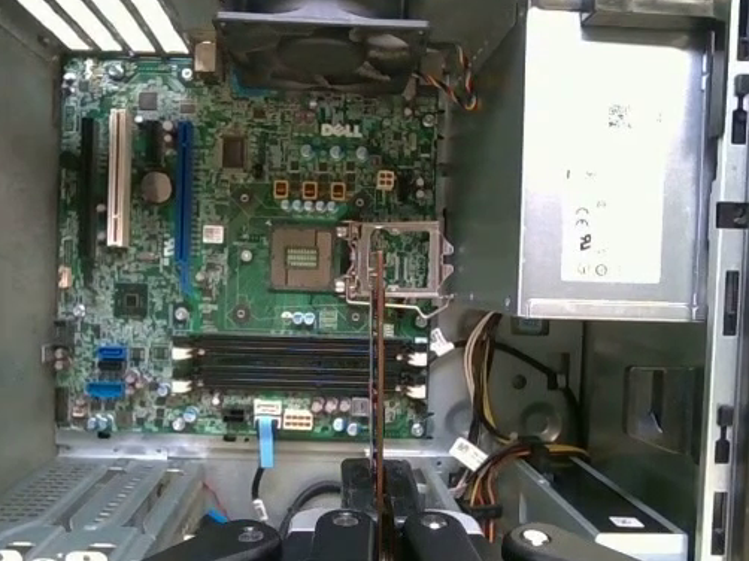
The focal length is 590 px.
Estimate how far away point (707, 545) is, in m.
0.245
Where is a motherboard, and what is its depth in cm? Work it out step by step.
Position in the image: (226, 211)
Opposite edges: (60, 242), (441, 263)
Size in pixels = sqrt((441 - 60)**2 + (263 - 242)**2) = 382 px
Physical size ~ 24.5 cm
Distance = focal length * physical size / size in pixels = 590 * 24.5 / 382 = 37.8 cm
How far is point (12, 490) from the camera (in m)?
0.331
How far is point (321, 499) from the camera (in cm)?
40.7
